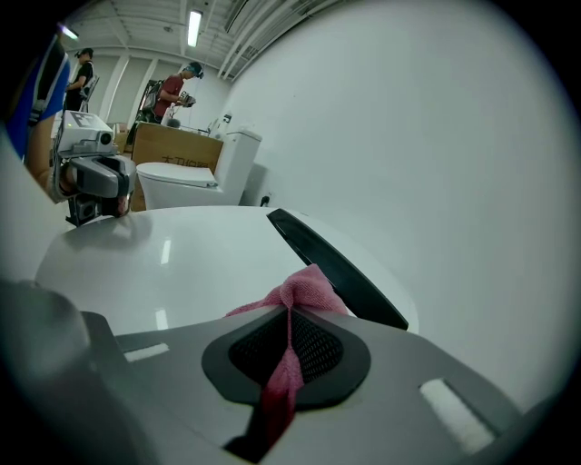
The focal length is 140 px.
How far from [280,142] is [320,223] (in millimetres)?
611

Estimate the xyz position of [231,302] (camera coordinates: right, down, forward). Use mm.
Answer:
(-53, 61, 113)

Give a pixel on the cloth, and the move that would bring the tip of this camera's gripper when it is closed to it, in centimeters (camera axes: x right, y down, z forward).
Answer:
[303, 289], offset (1.9, -1.0, 0.0)

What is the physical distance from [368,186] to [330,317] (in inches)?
16.95

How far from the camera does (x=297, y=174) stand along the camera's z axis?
0.58 m

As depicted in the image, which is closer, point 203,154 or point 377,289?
point 377,289

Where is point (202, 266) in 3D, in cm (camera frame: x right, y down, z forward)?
(-9.5, 3.3, 13.4)

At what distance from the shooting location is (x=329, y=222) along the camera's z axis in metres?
0.48

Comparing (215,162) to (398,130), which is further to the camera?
(215,162)

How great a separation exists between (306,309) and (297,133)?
0.76 meters

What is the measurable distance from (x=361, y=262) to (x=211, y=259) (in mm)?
245

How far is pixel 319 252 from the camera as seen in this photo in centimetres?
20.5

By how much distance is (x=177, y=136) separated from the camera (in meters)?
0.64

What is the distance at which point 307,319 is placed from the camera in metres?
0.08

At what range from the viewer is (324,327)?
0.224ft

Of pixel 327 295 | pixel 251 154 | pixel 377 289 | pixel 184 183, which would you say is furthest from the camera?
pixel 251 154

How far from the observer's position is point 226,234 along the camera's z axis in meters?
0.19

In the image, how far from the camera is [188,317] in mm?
87
